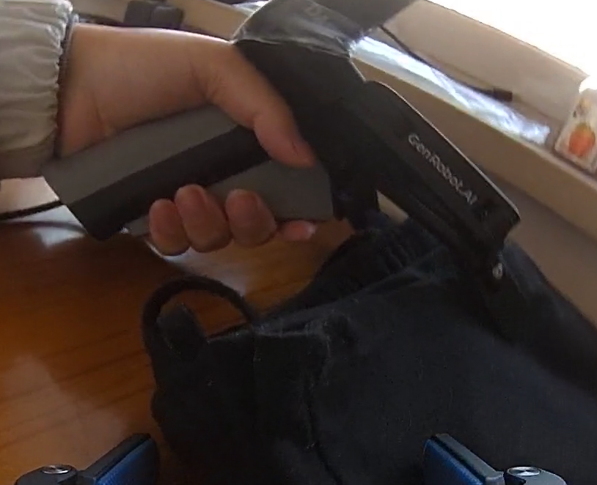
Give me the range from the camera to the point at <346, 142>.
~215 mm
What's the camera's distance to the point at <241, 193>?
~233 mm
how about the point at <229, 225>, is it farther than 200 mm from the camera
Yes
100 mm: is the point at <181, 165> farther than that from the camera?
Yes
